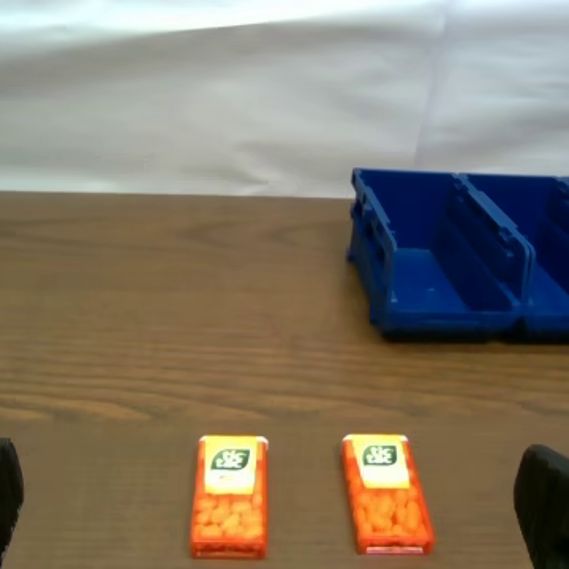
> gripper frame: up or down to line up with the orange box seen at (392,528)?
To aim directly at the orange box seen at (392,528), the end effector must shift, in its own frame, down.
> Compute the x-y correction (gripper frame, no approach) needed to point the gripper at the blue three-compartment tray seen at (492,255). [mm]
To center the blue three-compartment tray seen at (492,255) on the tool axis, the gripper moves 161 mm right and 81 mm down.
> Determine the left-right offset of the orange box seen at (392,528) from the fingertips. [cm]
The left-right offset of the orange box seen at (392,528) with respect to the end effector is 5.9 cm right.
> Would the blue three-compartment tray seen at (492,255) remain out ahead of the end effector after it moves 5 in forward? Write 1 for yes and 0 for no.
1
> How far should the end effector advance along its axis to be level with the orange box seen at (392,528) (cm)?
Along the tool axis, the orange box seen at (392,528) sits beyond the tool tip by 10.2 cm.
